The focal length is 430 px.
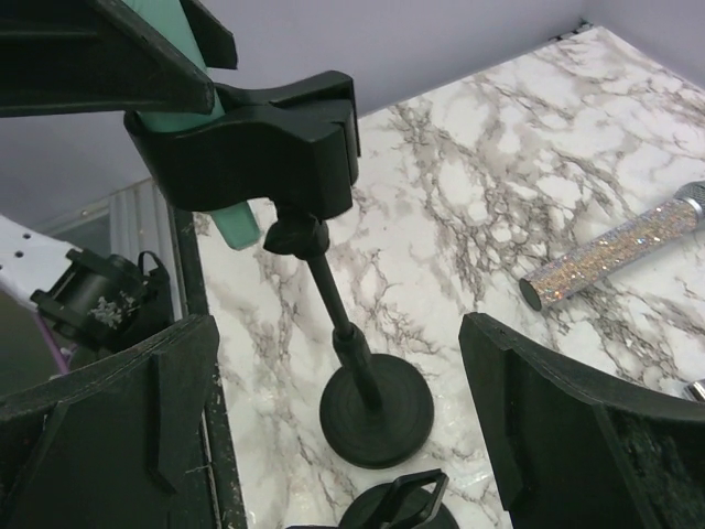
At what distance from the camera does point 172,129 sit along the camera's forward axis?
0.554 feet

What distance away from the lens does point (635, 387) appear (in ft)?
0.270

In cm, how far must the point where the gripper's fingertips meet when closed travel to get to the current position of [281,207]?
7.6

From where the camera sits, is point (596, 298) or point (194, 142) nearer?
point (194, 142)

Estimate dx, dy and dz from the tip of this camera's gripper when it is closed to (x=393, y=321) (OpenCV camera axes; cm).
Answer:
(4.8, 4.0, 32.5)

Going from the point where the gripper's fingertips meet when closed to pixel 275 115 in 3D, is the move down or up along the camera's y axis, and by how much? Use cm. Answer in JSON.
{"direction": "up", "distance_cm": 7.9}

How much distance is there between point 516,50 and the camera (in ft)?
2.388

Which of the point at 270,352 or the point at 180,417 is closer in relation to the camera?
the point at 180,417

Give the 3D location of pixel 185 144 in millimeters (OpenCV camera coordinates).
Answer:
(-67, -48, 171)

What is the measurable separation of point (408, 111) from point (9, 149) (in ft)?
1.838

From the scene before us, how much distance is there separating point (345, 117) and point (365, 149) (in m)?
0.475

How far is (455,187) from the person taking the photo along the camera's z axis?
1.836 feet

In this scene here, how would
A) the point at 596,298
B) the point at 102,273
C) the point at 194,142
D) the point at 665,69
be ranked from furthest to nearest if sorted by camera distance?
the point at 665,69 → the point at 596,298 → the point at 102,273 → the point at 194,142

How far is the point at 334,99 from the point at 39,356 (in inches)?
21.72

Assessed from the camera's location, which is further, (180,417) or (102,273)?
(102,273)

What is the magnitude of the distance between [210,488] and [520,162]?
0.521 metres

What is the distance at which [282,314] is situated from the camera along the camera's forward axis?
0.505 metres

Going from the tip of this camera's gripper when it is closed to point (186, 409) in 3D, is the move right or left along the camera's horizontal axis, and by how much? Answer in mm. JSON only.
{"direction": "left", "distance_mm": 41}

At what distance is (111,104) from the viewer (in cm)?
14.8

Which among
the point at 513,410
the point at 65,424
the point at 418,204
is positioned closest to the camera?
the point at 65,424

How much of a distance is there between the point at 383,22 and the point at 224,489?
62.4 centimetres

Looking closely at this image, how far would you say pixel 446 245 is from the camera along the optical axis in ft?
1.687

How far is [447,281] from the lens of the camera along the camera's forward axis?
0.488 m

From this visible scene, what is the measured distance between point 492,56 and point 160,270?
0.625 metres

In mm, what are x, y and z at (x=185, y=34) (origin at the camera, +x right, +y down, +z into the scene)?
(-61, -84, 154)

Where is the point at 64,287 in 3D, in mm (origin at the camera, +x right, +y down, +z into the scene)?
(-263, 18, 387)

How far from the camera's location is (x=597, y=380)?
0.084 metres
